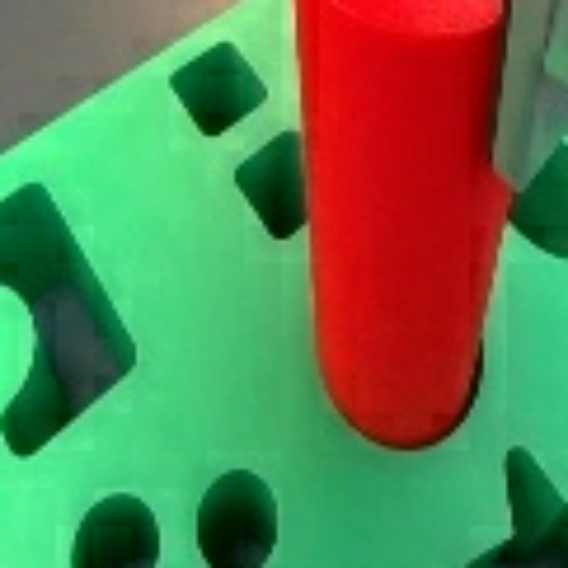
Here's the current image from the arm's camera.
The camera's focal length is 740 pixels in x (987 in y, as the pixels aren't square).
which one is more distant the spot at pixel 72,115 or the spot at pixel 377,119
That's the spot at pixel 72,115.

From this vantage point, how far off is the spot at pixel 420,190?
Estimated at 0.140 m.

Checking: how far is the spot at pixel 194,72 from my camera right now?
It's 0.275 m away.

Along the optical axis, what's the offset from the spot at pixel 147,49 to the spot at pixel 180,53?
I'd say -0.065 m.

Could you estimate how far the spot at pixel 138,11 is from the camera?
0.345 m.

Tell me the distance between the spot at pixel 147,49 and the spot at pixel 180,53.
The distance is about 0.071 m.

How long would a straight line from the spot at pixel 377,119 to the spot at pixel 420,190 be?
I'd say 0.016 m.

